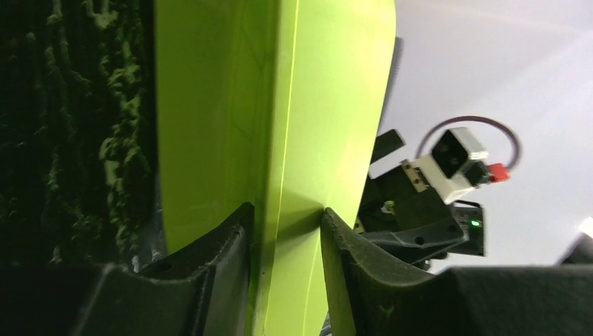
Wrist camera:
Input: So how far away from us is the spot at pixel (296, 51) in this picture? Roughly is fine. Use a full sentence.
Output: The spot at pixel (296, 51) appears at a camera distance of 11 centimeters.
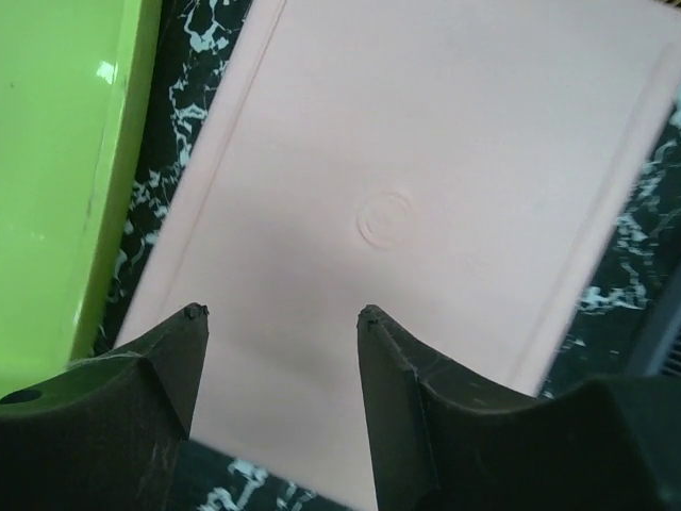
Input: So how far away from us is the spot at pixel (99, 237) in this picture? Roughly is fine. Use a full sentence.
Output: The spot at pixel (99, 237) appears at a camera distance of 21 centimeters.
